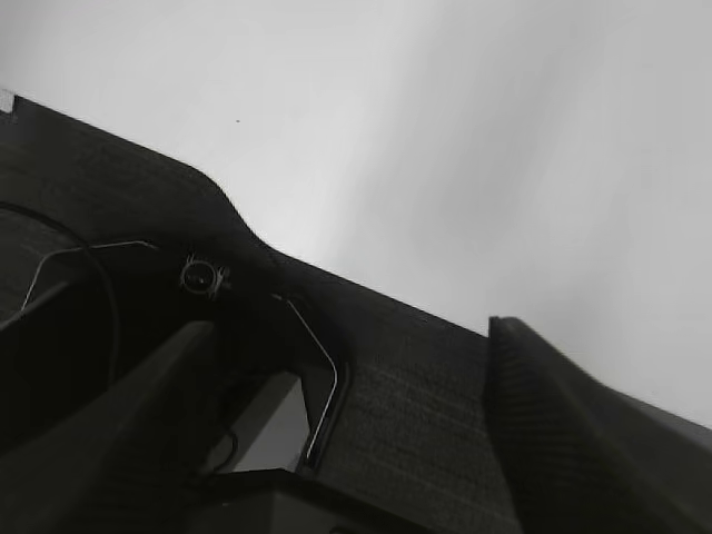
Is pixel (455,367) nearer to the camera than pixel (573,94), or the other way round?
pixel (573,94)
